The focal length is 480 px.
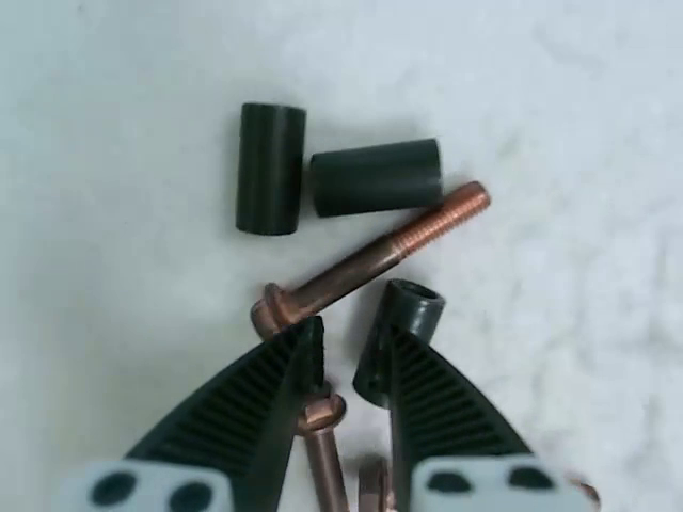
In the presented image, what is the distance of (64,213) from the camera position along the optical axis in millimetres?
151

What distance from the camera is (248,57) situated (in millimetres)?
134

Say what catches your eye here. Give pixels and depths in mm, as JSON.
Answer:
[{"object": "long bolt", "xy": [368, 256], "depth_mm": 138}, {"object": "short bolt", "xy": [320, 415], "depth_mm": 145}]

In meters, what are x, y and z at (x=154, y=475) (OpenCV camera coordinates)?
(-0.031, 0.034, 0.075)

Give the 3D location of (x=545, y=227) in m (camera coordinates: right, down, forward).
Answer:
(0.056, -0.008, 0.138)

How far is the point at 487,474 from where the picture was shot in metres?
0.08

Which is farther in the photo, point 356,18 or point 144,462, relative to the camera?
point 356,18

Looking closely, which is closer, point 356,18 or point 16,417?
point 356,18

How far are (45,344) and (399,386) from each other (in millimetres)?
129

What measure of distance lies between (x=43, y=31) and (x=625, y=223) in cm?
17.5

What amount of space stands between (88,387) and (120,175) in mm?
76

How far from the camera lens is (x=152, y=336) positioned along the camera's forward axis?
0.16 m

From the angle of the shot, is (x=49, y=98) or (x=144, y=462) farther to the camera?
(x=49, y=98)

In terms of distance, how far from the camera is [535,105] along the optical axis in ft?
0.43

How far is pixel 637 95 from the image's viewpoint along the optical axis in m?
0.13

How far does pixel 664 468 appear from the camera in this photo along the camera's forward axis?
0.15m

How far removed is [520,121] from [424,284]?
0.05 meters

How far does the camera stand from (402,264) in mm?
145
